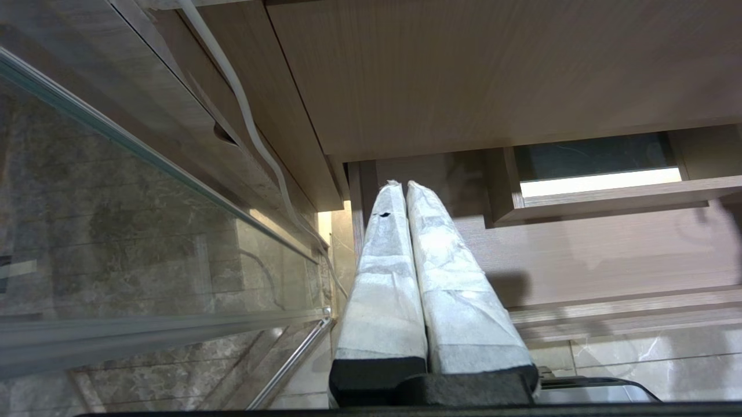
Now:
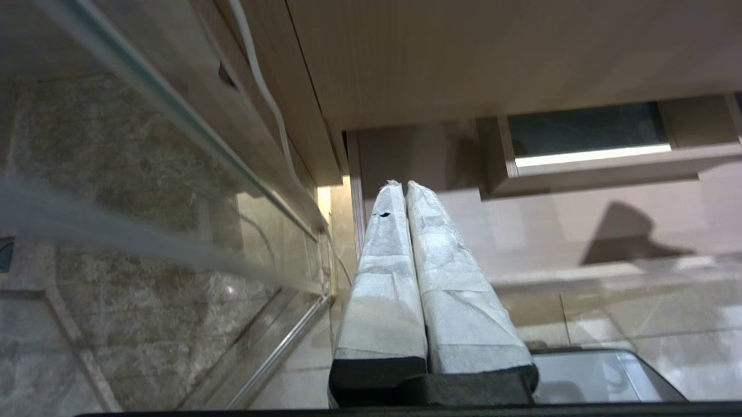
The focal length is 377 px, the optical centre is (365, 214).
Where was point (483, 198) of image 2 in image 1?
[488, 225]
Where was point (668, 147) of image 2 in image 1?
[678, 177]
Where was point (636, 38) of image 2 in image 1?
[653, 82]
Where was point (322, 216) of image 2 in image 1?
[322, 240]
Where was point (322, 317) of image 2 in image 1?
[323, 340]
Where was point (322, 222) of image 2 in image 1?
[322, 245]
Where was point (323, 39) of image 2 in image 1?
[324, 89]
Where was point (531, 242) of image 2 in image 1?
[537, 270]
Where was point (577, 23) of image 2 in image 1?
[591, 71]
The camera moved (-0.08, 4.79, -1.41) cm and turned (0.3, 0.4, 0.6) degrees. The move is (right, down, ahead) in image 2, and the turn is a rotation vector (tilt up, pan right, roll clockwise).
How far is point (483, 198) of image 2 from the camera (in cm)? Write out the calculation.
Same point in image 1: (488, 225)
Lens distortion: small
Corrected for the turn = (488, 225) rotated by (-0.3, -0.4, -0.6) degrees = (485, 226)
Shift in y = 226 - 198 = 28 px
Pixels from centre = 226 - 214 = 12 px
Depth = (focal length * move down - pixels from centre * move ahead) / shift = (377 * 4.79 - 12 * (-1.41)) / 28 = (1805.83 - (-16.92)) / 28 = 1822.75 / 28 = 65.1 cm
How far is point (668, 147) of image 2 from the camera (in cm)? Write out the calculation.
Same point in image 1: (678, 177)
Lens distortion: too large to triangulate
Depth ≈ 63.9 cm
